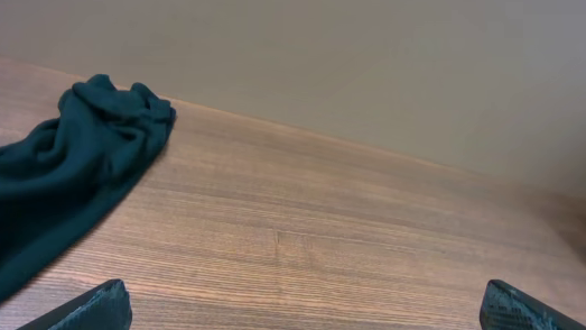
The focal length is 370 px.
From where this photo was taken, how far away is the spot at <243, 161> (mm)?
495 millimetres

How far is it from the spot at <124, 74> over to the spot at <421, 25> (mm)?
464 millimetres

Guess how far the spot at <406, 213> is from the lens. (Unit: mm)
502 millimetres

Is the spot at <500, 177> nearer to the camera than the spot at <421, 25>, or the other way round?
the spot at <421, 25>

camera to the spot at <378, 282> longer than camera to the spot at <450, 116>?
no

